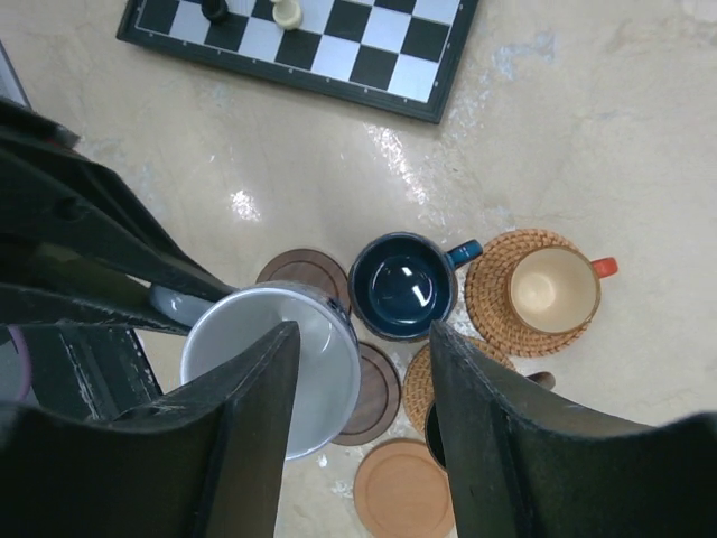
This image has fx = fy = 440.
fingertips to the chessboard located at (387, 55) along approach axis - 30.6 cm
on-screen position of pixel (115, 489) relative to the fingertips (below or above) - Below
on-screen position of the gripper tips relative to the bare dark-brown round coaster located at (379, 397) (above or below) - Above
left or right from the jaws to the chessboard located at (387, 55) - Right
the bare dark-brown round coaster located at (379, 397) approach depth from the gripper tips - 7.9 cm
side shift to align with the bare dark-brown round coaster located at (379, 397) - 1.1 cm to the right
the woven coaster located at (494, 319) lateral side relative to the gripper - Right
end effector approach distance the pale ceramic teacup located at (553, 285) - 11.3 cm
